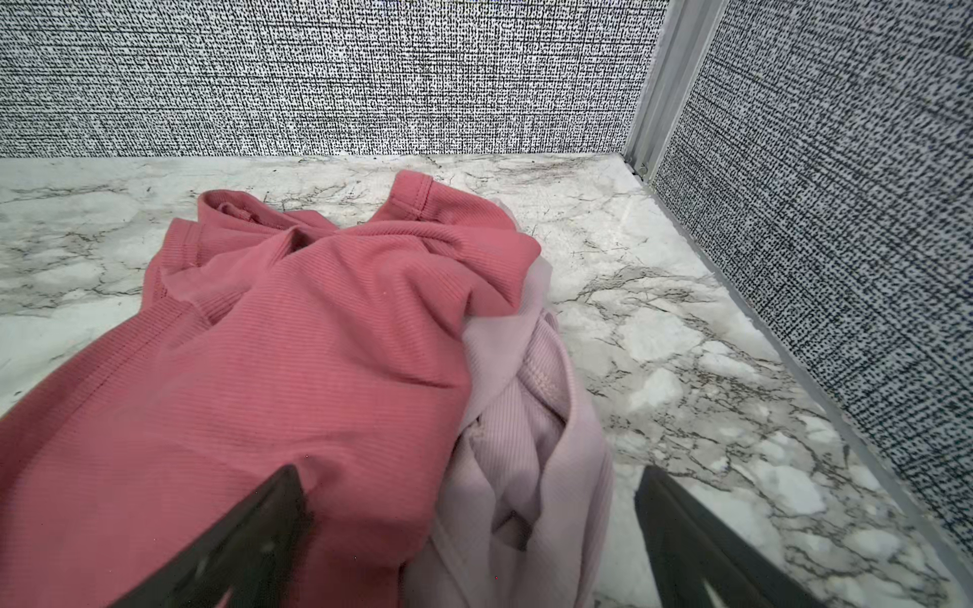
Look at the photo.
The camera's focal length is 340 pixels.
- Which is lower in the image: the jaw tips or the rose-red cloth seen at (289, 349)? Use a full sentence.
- In the image, the jaw tips appear lower than the rose-red cloth seen at (289, 349).
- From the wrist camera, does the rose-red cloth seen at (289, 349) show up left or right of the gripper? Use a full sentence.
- To center on the rose-red cloth seen at (289, 349), the arm must translate left.
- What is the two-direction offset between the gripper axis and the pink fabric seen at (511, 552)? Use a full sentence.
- Before approaching the pink fabric seen at (511, 552), the arm must first move 15 millimeters to the right and 46 millimeters down.
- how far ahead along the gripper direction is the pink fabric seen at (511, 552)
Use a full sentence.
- The pink fabric seen at (511, 552) lies ahead of the gripper tips, along the gripper axis, by 8 millimeters.
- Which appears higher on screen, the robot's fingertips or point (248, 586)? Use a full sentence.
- The robot's fingertips are higher in the picture.
